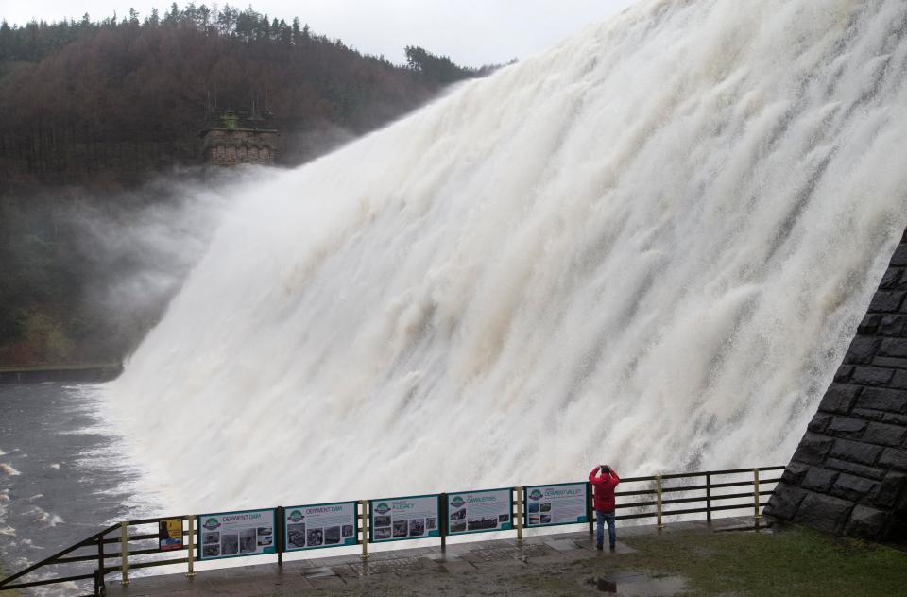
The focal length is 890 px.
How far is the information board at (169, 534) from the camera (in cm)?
1079.7
